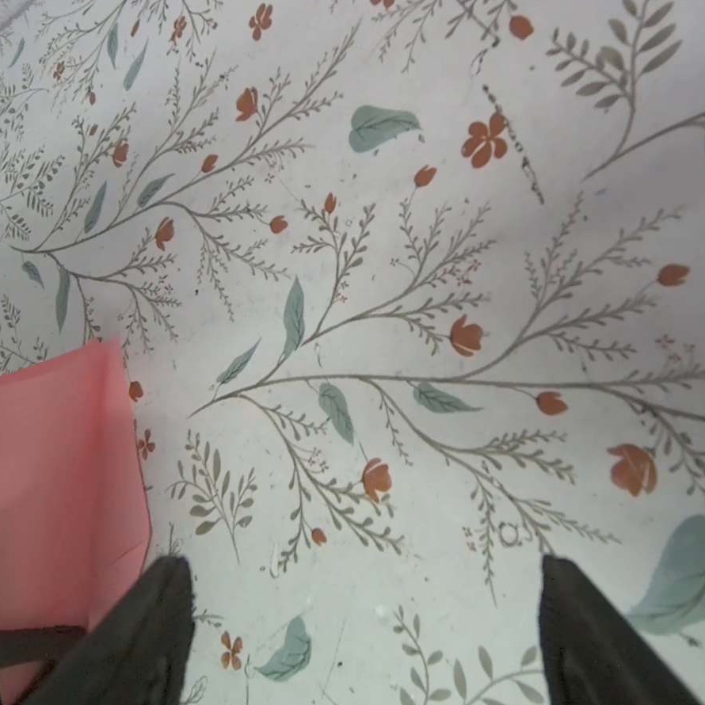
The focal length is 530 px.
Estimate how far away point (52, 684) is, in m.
0.065
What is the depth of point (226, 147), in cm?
25.3
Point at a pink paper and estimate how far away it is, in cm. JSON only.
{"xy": [55, 501], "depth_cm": 23.4}
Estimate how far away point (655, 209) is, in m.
0.142
